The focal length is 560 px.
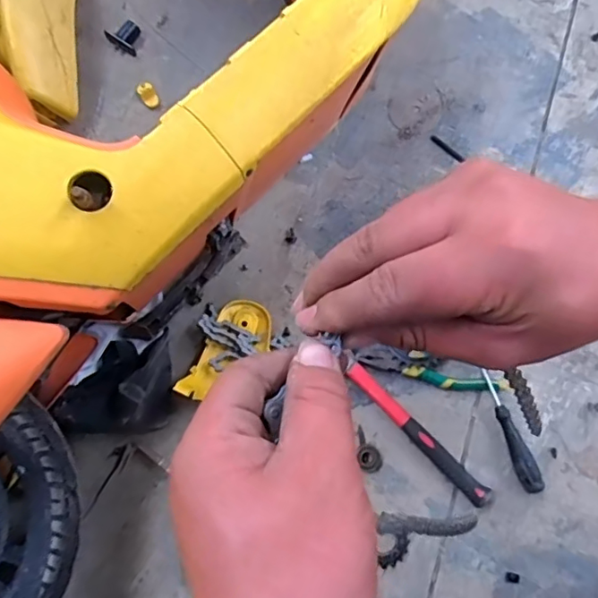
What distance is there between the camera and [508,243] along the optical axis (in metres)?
0.194

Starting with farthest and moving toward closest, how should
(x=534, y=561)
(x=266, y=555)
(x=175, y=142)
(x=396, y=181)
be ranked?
1. (x=396, y=181)
2. (x=534, y=561)
3. (x=175, y=142)
4. (x=266, y=555)

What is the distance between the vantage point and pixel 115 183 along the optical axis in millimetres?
555

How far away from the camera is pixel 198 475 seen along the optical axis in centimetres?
18.9

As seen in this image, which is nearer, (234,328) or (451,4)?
(234,328)

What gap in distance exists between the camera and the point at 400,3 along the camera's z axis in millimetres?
627

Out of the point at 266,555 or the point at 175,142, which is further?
the point at 175,142

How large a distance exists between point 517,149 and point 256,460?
2.614ft

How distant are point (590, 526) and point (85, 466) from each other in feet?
2.139

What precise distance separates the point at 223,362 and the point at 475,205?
1.945ft

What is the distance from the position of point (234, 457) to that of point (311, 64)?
0.508 m

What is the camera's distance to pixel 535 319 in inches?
8.04

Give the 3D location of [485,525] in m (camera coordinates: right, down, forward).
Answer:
(0.239, 0.290, 0.714)

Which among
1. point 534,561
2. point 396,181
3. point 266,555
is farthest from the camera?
point 396,181

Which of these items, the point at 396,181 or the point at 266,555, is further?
the point at 396,181

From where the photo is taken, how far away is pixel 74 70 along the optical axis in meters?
0.843

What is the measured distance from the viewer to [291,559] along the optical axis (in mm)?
173

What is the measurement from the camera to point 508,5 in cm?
91.1

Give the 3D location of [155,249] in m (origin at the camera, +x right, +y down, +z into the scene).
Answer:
(-0.148, -0.051, 0.574)

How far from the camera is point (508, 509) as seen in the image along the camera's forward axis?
71.9 cm

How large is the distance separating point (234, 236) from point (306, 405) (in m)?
0.575

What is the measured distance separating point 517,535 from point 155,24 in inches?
36.77

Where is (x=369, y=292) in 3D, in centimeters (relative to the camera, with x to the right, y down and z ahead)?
(2.7, -0.3, 21.3)
